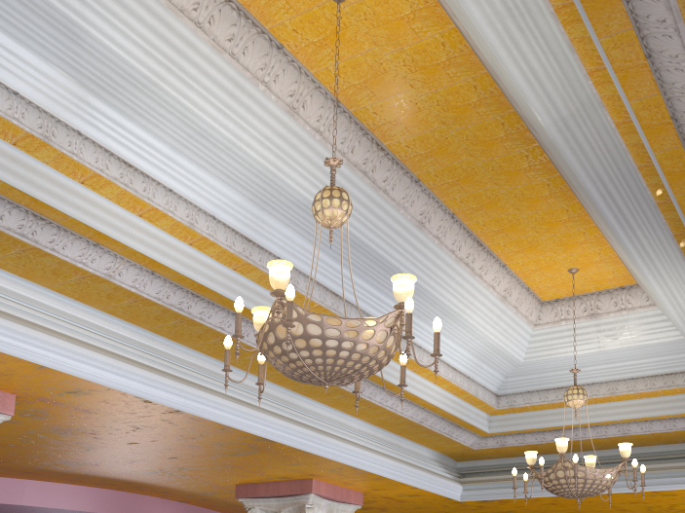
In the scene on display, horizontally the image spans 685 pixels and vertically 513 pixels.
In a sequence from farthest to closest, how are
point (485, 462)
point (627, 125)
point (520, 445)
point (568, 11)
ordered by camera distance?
1. point (485, 462)
2. point (520, 445)
3. point (627, 125)
4. point (568, 11)

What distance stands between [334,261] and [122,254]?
1.81 meters

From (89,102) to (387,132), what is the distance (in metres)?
2.04

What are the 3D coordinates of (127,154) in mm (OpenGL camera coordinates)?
(-1210, 554, -4929)

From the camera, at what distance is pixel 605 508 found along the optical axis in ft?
32.6

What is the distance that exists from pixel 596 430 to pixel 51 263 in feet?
20.0

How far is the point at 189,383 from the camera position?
6.03 m

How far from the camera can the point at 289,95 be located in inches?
209

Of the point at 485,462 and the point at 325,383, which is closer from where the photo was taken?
the point at 325,383

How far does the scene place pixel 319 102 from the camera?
18.0ft

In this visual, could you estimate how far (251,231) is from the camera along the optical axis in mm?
5782

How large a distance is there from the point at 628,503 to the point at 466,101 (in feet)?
19.8

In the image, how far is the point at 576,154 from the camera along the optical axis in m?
5.17

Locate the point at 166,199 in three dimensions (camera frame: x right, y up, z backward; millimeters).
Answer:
(-1049, 329, -5165)

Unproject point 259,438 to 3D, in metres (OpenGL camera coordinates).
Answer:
(-0.68, -1.47, -6.77)

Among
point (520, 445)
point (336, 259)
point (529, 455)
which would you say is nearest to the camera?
point (336, 259)

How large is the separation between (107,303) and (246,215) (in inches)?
42.7

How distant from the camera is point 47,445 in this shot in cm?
725

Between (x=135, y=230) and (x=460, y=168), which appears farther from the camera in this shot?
(x=460, y=168)

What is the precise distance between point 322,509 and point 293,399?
189 centimetres

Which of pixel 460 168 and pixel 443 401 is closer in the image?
pixel 460 168

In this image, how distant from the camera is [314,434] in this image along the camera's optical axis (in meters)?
7.20

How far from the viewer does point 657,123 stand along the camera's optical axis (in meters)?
3.88
